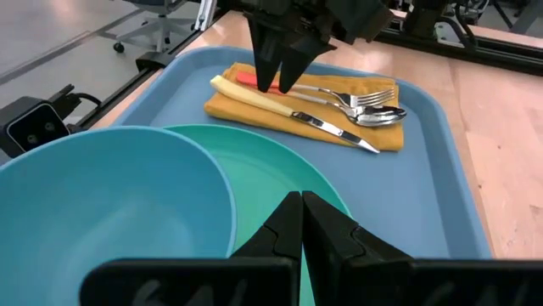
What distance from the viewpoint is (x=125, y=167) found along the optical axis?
0.654ft

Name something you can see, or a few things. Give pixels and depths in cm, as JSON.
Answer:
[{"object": "yellow napkin", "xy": [254, 110], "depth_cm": 32.4}, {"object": "spoon", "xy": [383, 115], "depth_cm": 32.7}, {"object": "cream-handled knife", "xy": [288, 111], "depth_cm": 32.3}, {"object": "turquoise plate", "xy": [271, 170], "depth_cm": 26.0}, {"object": "fork", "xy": [361, 100], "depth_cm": 34.6}, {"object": "turquoise bowl", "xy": [111, 195], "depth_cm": 20.0}]

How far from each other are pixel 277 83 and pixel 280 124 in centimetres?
8.4

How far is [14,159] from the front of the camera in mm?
161

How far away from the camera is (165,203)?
209mm

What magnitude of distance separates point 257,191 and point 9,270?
0.170 metres

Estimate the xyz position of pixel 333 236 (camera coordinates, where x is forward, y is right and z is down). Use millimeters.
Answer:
(68, 15, 20)

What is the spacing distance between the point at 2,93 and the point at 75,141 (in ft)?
6.687

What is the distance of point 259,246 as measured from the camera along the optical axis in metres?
0.063

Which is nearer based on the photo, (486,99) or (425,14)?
(486,99)

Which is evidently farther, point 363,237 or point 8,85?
point 8,85

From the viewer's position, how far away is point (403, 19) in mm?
518

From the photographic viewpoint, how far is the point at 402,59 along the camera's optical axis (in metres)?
0.473

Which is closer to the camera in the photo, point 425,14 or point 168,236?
point 168,236

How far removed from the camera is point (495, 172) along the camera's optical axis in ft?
1.003

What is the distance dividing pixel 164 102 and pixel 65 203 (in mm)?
180

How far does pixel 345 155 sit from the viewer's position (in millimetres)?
302

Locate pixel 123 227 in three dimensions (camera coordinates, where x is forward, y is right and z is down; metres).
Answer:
(0.201, -0.110, 0.053)
